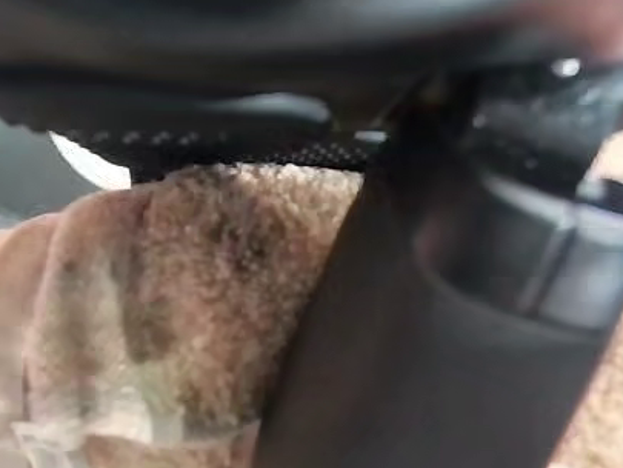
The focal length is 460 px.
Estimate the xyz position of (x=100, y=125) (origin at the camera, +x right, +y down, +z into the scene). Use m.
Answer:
(-0.031, -0.016, 0.068)

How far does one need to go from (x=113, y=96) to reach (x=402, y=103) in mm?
38

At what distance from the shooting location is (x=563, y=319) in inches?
2.19

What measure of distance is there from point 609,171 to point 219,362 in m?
0.070

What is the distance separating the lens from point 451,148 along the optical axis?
0.059m

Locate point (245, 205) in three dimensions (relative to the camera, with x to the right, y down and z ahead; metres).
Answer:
(-0.011, -0.004, 0.076)

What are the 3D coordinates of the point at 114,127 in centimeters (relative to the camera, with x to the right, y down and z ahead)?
(-2.9, -1.6, 6.9)

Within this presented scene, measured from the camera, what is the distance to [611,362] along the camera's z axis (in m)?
0.074

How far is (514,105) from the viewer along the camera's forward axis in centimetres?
6.0

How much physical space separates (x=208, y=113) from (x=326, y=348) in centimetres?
3.7

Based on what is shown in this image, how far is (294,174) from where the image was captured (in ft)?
0.255

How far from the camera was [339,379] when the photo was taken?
2.54 inches

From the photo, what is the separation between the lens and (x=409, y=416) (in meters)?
0.061

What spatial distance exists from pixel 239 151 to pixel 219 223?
0.012 metres

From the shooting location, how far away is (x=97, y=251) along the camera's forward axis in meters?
0.073

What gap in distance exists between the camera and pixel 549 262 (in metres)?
0.055

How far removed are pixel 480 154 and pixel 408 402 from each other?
32 millimetres
